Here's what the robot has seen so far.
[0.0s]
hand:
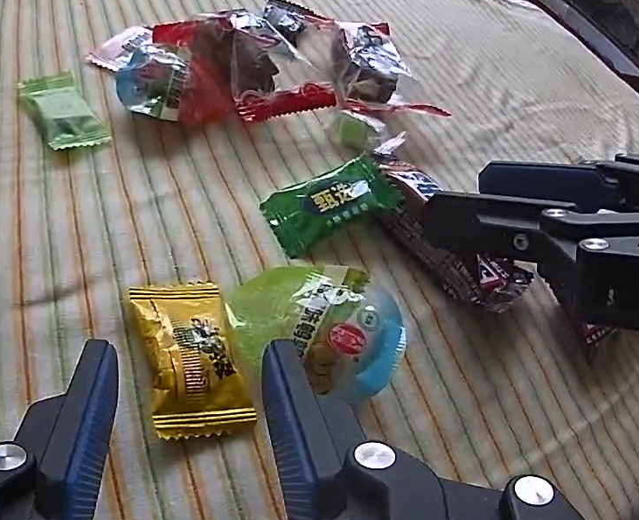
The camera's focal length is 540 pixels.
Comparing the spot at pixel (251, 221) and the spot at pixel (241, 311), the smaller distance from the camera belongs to the spot at pixel (241, 311).
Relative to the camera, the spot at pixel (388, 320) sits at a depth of 0.146 m.
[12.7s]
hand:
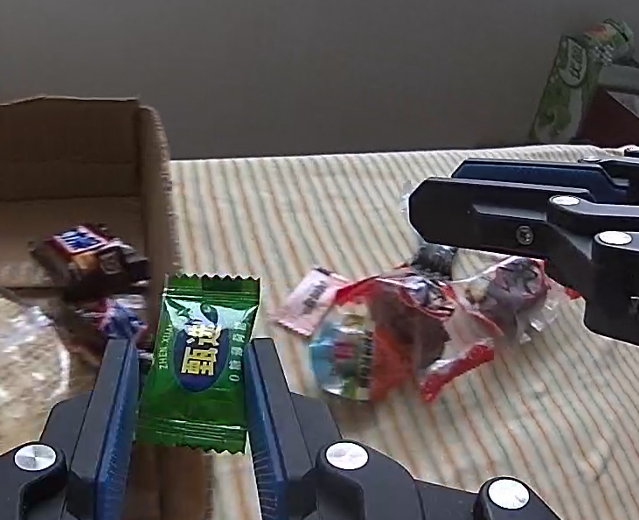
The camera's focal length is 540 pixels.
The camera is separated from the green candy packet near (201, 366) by 0.110 m.
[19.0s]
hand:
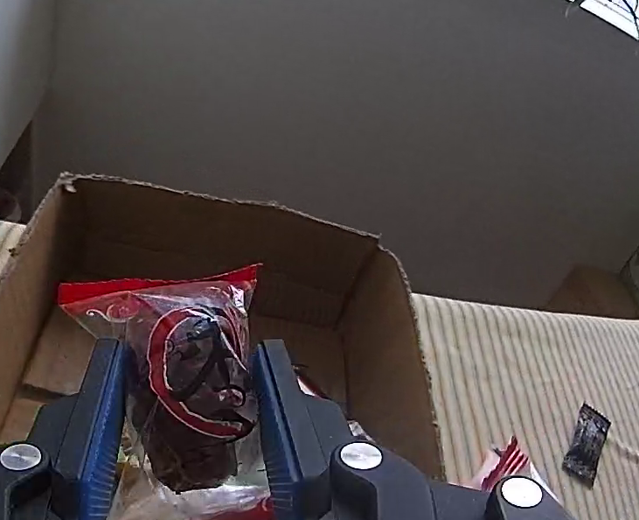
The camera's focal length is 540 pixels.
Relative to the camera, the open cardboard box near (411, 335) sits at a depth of 0.226 m.
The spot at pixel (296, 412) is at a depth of 0.091 m.
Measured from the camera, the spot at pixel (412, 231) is 0.848 m away.
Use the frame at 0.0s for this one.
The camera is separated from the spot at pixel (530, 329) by 0.194 m.
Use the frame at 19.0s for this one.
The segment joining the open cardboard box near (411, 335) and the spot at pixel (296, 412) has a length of 0.141 m.
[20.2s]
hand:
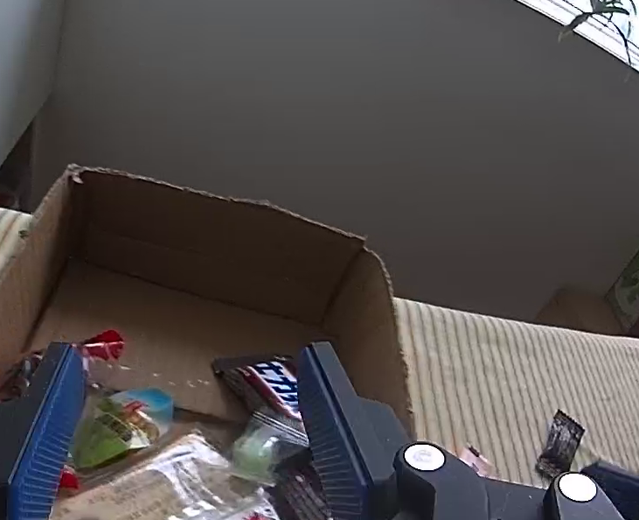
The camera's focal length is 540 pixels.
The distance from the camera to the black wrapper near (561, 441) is 0.307 m.
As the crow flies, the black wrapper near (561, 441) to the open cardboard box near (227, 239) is 0.244 m.
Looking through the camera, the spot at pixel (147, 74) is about 0.630 m away.
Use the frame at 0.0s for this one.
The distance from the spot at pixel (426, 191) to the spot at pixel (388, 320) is 0.065 m.
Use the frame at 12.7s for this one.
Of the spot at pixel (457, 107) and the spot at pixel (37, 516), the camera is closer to the spot at pixel (37, 516).
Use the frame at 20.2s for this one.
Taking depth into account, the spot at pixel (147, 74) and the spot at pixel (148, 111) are 0.051 m apart.
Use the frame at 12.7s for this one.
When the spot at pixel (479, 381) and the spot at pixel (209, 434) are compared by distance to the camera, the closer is the spot at pixel (209, 434).
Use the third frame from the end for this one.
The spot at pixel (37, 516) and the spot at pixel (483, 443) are 0.208 m apart.
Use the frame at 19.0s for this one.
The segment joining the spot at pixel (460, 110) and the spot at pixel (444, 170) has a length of 0.099 m.
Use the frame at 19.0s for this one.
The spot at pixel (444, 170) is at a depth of 0.778 m.
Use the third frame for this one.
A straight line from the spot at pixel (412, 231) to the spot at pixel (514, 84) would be 0.279 m long.
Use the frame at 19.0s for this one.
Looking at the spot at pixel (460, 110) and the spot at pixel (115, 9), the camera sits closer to the spot at pixel (115, 9).
